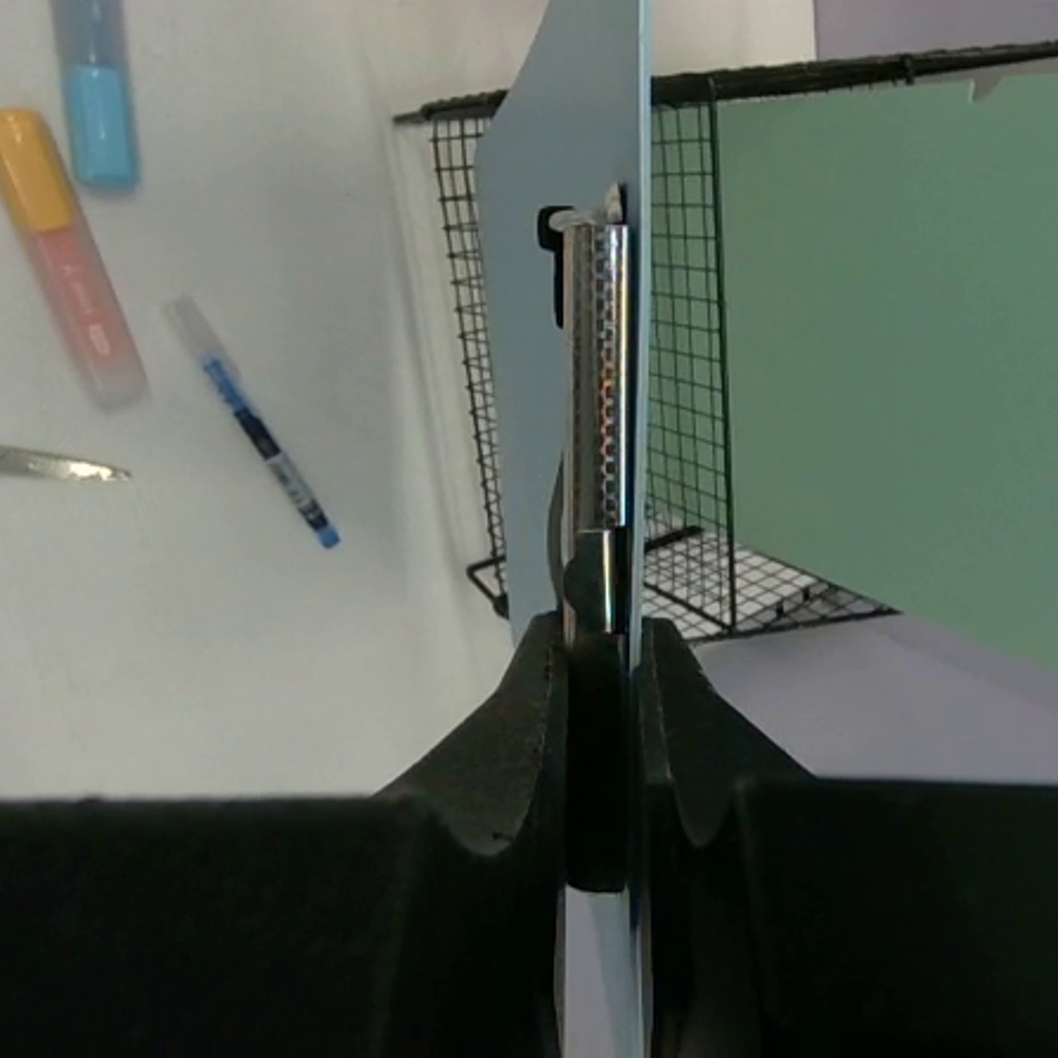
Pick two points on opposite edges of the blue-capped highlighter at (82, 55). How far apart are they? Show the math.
Real span ≈ 2.4 cm
Edges: (60, 58), (123, 51)
Apparent span = √((123 − 60)² + (58 − 51)²) = 63 px
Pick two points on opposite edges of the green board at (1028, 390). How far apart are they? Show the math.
Real span ≈ 21.7 cm
Edges: (1018, 77), (1037, 661)
Apparent span = √((1037 − 1018)² + (661 − 77)²) = 584 px
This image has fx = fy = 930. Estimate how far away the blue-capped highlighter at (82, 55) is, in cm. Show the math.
Distance from the camera = focal length × real span ÷ apparent span = 930 × 2.4 ÷ 63 = 35.4 cm
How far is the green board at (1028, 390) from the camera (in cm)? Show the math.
Distance from the camera = focal length × real span ÷ apparent span = 930 × 21.7 ÷ 584 = 34.6 cm
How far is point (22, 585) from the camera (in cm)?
40.6
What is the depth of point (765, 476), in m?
0.454
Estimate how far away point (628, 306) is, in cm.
11.7
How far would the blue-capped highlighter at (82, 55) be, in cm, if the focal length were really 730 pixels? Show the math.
Distance from the camera = focal length × real span ÷ apparent span = 730 × 2.4 ÷ 63 = 27.8 cm
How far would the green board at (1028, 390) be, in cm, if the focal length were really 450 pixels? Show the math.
Distance from the camera = focal length × real span ÷ apparent span = 450 × 21.7 ÷ 584 = 16.7 cm
